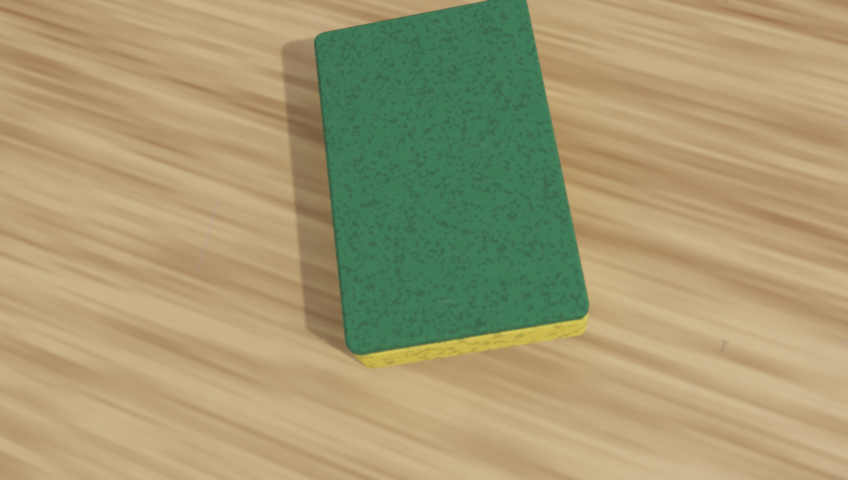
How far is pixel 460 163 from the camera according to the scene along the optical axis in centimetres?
24.9

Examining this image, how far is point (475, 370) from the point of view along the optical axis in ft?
0.832

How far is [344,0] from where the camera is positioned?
11.88 inches

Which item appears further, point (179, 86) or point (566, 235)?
point (179, 86)

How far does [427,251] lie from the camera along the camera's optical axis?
24.1cm

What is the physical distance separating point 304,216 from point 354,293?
1.82 inches

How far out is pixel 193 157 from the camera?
28.9 centimetres

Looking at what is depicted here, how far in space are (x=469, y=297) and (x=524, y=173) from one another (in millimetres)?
38

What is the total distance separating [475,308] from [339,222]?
0.149 ft

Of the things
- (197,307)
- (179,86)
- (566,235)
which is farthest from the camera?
(179,86)

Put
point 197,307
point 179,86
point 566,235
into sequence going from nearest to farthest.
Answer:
1. point 566,235
2. point 197,307
3. point 179,86

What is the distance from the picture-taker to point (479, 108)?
0.832ft

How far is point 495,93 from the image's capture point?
0.255m

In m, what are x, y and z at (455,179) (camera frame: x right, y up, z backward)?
(0.009, 0.017, -0.247)

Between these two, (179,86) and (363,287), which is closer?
(363,287)

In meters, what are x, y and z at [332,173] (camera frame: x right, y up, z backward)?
(-0.026, 0.019, -0.253)

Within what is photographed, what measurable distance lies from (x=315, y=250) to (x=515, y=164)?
0.068m

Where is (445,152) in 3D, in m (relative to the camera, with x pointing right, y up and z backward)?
(0.006, 0.024, -0.251)

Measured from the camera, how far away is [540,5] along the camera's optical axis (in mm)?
291

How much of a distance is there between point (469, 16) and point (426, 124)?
0.121 feet

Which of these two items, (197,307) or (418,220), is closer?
(418,220)

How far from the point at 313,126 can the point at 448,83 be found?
2.06 inches

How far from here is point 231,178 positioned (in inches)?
11.21
